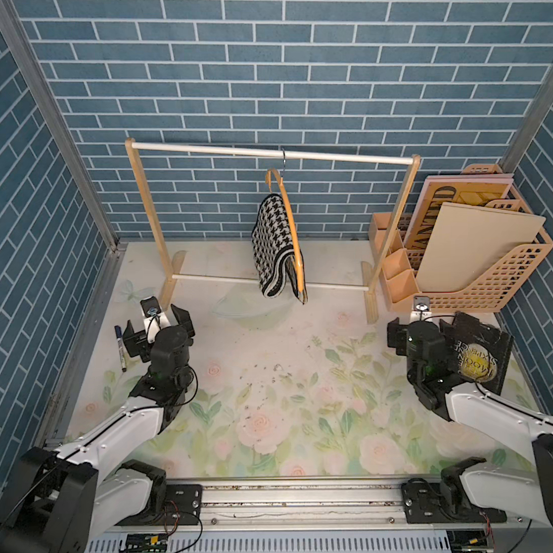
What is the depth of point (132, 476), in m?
0.629
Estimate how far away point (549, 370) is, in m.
0.906
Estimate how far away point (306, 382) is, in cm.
92.4
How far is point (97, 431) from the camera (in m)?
0.510
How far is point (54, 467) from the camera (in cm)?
45.0
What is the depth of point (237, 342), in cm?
98.8
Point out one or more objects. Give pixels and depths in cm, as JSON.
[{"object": "beige board in organizer", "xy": [468, 236], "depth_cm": 92.8}, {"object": "pink book in organizer", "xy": [436, 190], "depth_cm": 97.3}]
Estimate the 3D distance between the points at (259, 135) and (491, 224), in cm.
63.0
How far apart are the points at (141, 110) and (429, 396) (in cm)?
91.5
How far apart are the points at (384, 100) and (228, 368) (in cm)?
77.2
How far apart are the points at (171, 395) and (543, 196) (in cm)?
98.3
